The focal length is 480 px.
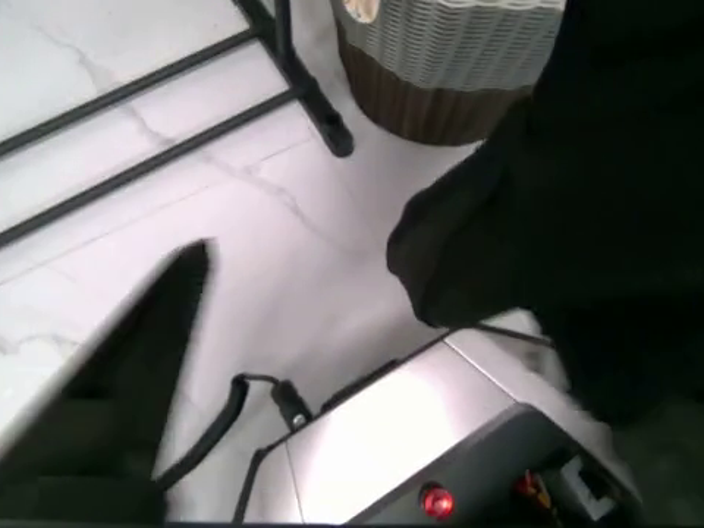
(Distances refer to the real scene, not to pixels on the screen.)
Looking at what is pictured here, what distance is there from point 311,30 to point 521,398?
720mm

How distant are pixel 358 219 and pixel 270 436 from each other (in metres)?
0.35

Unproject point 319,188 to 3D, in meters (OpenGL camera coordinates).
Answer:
(-0.054, 0.123, -0.776)

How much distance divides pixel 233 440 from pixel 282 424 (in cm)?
7.0

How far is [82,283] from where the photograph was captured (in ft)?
2.27

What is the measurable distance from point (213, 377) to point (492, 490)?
16.13 inches

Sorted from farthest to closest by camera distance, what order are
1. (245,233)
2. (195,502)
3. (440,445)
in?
(245,233) > (195,502) > (440,445)

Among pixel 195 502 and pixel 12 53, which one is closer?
pixel 195 502

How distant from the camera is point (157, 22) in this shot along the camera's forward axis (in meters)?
0.84

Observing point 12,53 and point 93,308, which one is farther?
point 12,53

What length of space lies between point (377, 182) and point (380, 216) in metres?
0.06

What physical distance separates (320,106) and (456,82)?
24.1 cm

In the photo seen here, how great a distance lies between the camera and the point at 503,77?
2.109ft

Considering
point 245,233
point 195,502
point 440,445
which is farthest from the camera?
point 245,233

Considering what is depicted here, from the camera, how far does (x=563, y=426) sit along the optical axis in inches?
17.99

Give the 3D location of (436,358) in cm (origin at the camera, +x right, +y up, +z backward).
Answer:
(8.2, -9.2, -46.1)

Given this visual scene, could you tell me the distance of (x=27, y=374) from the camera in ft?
2.13

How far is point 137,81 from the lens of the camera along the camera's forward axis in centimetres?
78.7

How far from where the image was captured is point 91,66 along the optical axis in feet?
2.62

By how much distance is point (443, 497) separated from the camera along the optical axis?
0.42 m

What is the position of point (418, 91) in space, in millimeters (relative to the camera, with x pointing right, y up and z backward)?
(95, 245, -679)

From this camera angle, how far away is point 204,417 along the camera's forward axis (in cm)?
66.2
